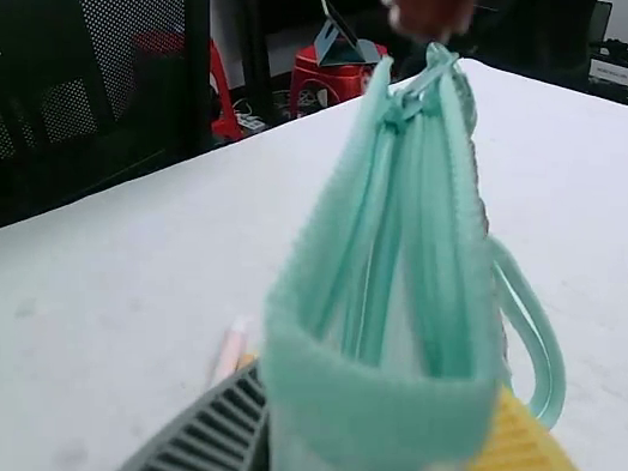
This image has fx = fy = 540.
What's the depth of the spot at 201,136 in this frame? Approximately 31.0 inches
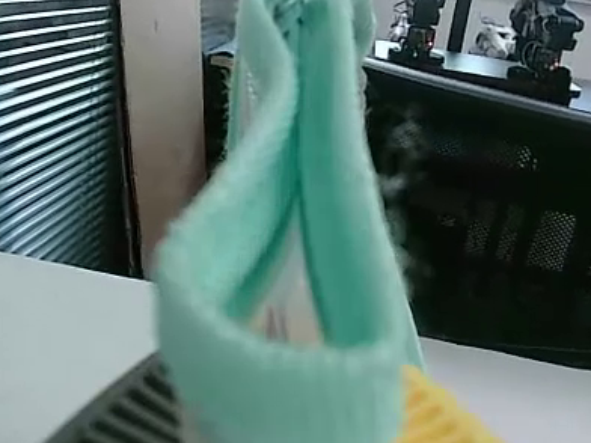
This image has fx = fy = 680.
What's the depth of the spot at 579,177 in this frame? Approximately 24.4 inches
